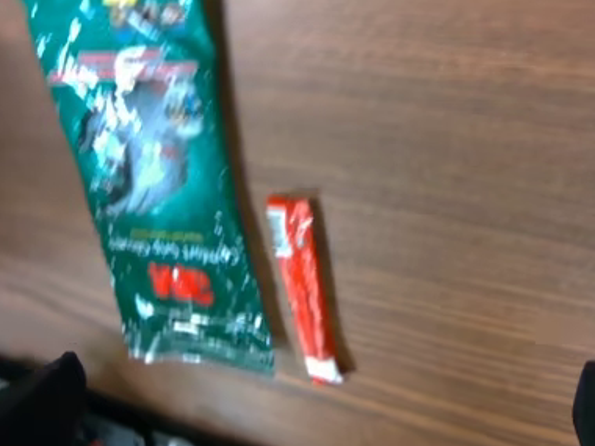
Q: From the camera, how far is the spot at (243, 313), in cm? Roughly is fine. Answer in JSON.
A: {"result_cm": 37}
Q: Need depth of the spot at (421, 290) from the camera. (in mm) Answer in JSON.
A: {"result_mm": 319}
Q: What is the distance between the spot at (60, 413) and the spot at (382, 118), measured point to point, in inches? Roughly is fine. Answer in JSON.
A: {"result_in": 9}
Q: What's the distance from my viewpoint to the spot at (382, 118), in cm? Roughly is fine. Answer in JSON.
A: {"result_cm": 28}
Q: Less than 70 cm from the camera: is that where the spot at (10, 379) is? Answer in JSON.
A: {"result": true}
